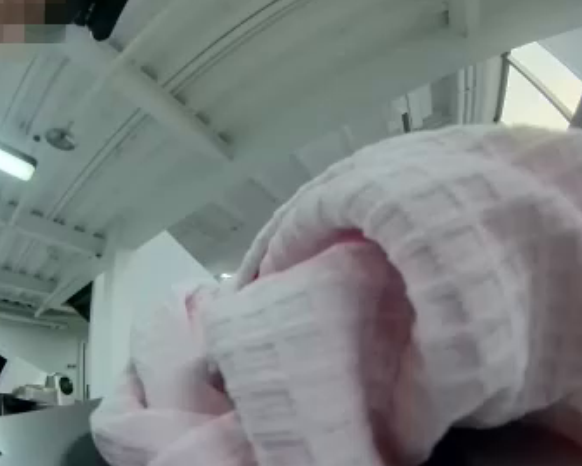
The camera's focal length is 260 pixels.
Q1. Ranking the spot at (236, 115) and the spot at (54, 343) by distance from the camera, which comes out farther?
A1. spot at (54, 343)

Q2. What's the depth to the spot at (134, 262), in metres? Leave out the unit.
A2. 2.47

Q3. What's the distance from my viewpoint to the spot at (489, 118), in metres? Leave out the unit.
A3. 5.28

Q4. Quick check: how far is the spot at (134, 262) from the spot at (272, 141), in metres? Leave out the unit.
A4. 1.91

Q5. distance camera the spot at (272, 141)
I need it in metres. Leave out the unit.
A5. 1.89

